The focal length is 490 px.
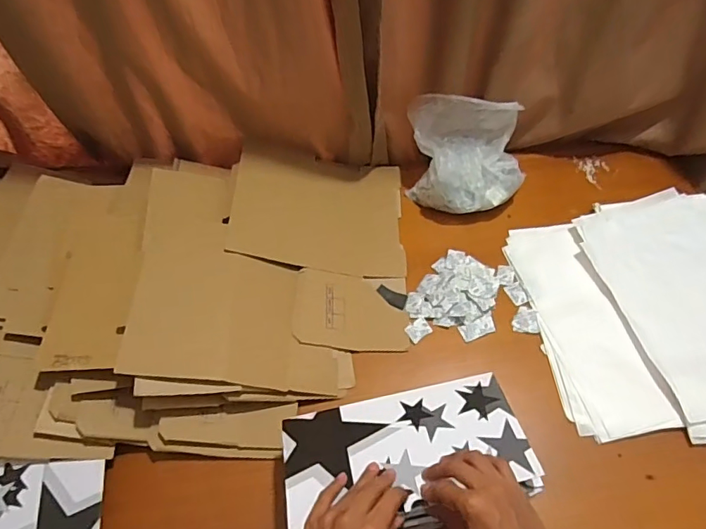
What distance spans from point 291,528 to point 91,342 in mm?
387

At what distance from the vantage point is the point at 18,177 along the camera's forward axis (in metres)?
0.888

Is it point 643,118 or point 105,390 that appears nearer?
point 105,390

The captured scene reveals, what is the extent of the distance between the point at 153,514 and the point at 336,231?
515mm

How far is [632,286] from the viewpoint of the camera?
787 millimetres

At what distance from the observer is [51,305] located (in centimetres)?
72.2

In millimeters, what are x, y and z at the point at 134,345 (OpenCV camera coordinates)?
(-298, 110, 664)

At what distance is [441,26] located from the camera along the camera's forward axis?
777 millimetres

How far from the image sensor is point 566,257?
2.754 ft

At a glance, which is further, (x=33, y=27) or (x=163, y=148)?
(x=163, y=148)

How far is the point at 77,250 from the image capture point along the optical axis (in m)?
0.788

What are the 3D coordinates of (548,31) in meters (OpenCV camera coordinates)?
(0.313, -0.373, 0.781)

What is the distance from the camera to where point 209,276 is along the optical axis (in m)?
0.757

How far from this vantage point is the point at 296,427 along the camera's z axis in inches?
23.88

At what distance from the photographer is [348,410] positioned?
624 mm

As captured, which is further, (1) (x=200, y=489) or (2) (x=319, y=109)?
(2) (x=319, y=109)

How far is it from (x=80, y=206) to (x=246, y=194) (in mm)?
283

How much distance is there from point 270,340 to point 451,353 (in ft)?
0.931

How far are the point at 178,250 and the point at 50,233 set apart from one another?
0.230 meters

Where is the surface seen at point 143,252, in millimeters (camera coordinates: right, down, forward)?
(-321, -18, 750)

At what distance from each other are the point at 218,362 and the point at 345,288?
0.241m

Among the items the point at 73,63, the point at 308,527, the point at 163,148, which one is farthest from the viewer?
the point at 163,148

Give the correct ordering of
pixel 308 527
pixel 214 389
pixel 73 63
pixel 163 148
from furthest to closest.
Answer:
1. pixel 163 148
2. pixel 73 63
3. pixel 214 389
4. pixel 308 527
